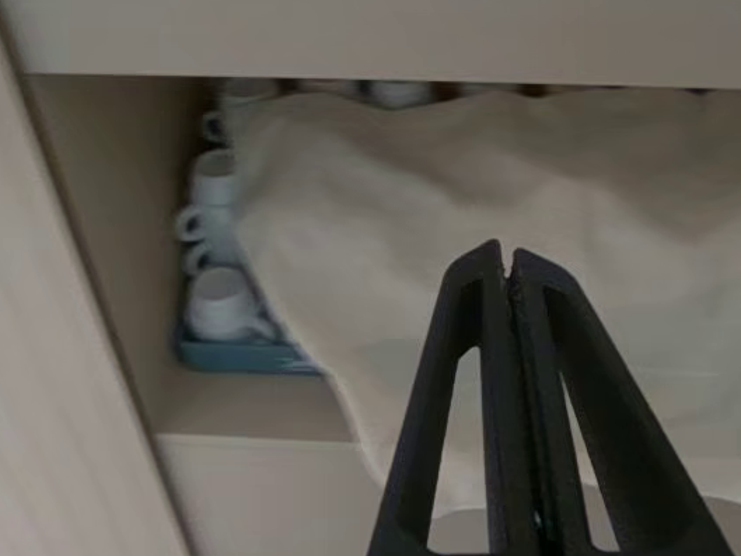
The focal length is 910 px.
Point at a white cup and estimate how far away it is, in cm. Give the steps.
Position in the image: (224, 317)
Edges: (231, 268), (231, 341)
Apparent span = 341 - 268 = 73 px
Real span ~ 7.3 cm
Depth = focal length * real span / apparent span = 910 * 7.3 / 73 = 91.0 cm
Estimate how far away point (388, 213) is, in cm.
85.1
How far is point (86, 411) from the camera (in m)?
0.84
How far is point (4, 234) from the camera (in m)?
0.70
